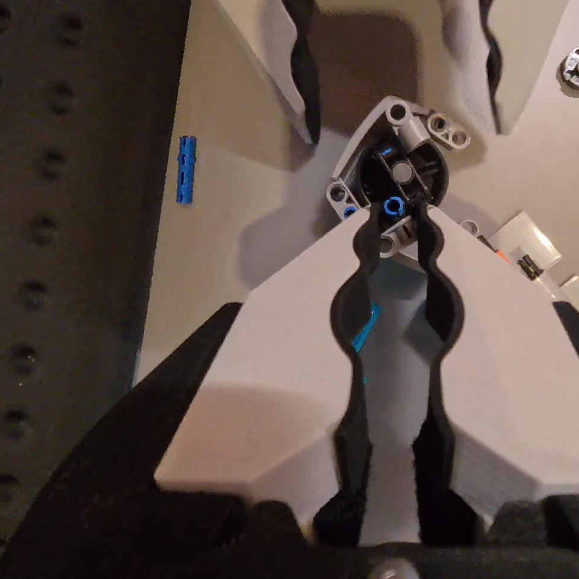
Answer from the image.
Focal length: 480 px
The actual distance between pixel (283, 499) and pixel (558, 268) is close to 144mm.
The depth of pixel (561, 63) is 156mm.
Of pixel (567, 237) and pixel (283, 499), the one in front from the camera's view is pixel (283, 499).
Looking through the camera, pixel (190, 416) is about 78mm away.
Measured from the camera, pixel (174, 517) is 66mm away.
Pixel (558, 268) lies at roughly 164mm from the camera.
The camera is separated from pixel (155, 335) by 200mm.
